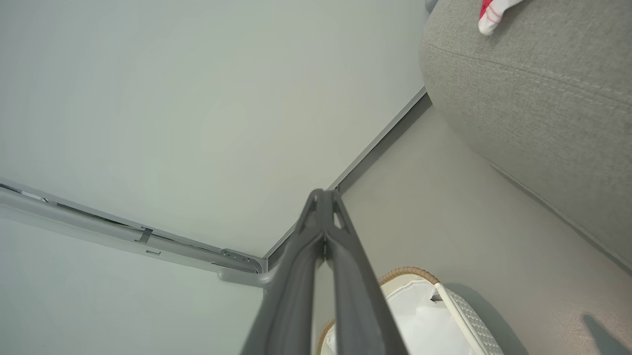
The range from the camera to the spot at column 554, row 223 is 37.2cm.
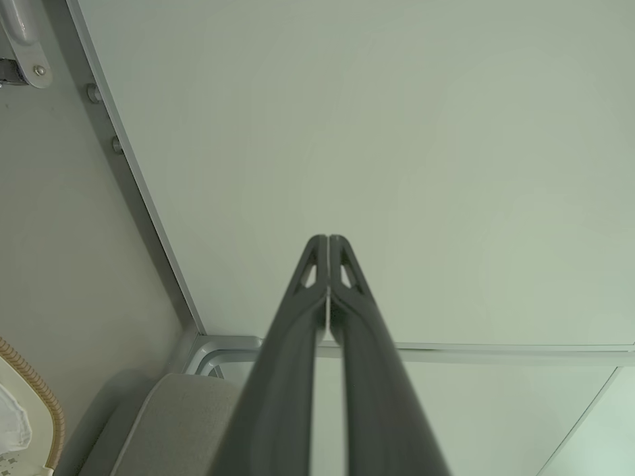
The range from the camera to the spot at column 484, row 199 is 59.8cm.
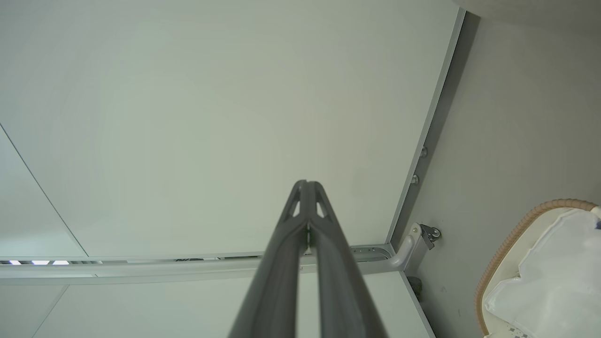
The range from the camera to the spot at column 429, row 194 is 76.4cm.
